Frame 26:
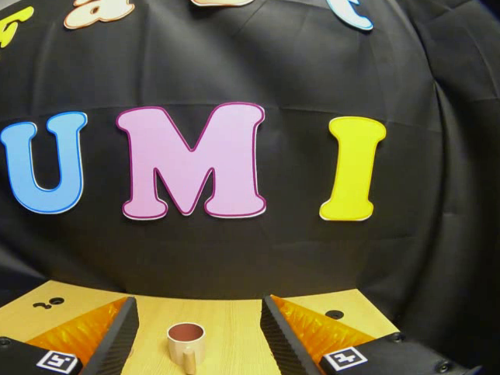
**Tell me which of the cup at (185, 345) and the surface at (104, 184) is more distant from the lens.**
surface at (104, 184)

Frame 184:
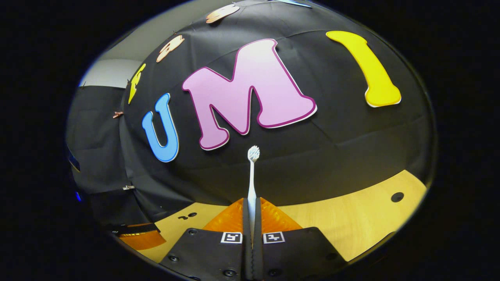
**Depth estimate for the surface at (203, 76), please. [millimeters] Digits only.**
326

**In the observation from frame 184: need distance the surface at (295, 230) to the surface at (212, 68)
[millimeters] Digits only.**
442

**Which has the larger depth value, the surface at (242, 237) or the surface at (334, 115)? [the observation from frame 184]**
surface at (334, 115)

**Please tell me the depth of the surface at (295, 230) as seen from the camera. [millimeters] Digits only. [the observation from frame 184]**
62

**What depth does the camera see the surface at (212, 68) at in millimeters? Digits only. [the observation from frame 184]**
312

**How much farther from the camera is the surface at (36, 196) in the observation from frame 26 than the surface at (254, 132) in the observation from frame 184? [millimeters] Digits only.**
173

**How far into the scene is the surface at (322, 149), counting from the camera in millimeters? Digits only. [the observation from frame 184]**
288

